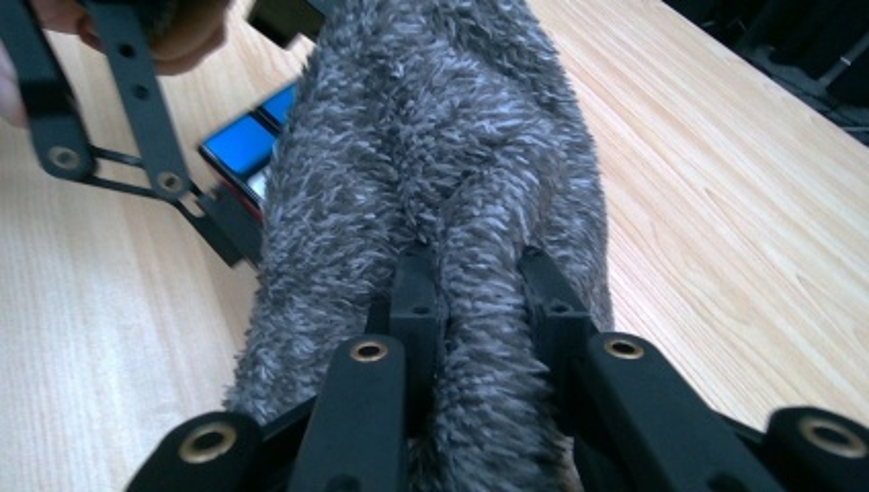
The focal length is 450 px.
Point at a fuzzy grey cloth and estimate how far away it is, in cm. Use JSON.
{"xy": [451, 175], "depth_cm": 9.5}
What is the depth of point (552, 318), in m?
0.076
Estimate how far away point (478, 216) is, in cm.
9.0
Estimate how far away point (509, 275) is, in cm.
8.6
